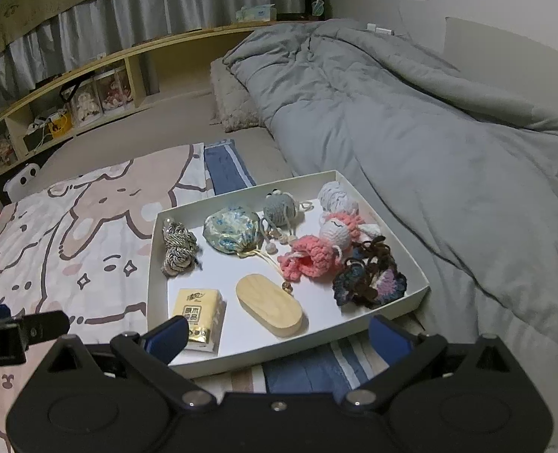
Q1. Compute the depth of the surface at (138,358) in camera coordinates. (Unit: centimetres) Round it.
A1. It's 7 cm away.

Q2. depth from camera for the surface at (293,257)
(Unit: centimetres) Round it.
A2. The camera is 36 cm from the surface at (293,257).

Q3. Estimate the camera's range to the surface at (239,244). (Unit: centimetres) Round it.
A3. Roughly 39 cm.

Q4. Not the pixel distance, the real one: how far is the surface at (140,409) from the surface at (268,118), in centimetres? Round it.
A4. It's about 74 cm.

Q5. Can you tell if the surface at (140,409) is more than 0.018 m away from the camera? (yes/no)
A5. Yes

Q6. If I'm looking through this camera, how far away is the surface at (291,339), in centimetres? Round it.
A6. The depth is 26 cm.

